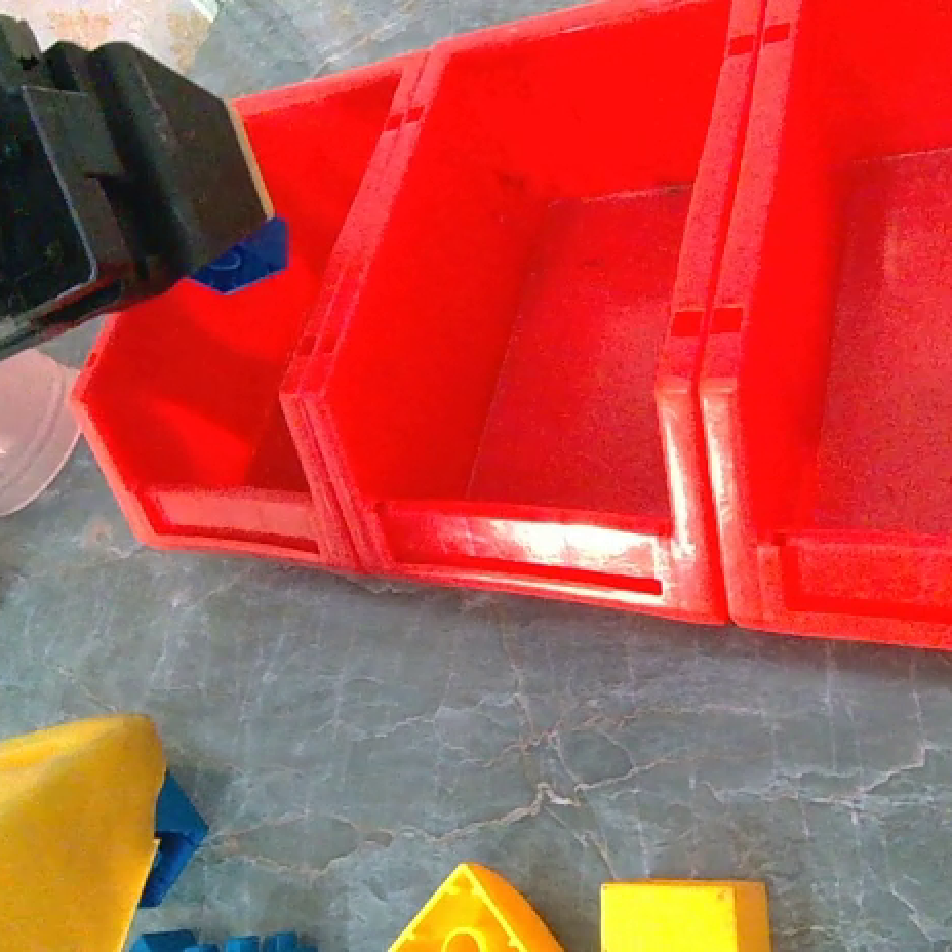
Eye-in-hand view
(1) how far till the fingertips are even with the small square yellow brick at (653, 916)
In millimeters, please. Reply in plain English.
Solution: 47 mm along the approach axis.
(2) Left or right of the claw is the small square yellow brick at (653, 916)? Reply in plain English.
Solution: From what I can see, right.
(3) What's the gripper-frame vertical offset between the gripper's line and the small square yellow brick at (653, 916) (millimeters)? Reply in plain English.
Solution: Go 100 mm down.
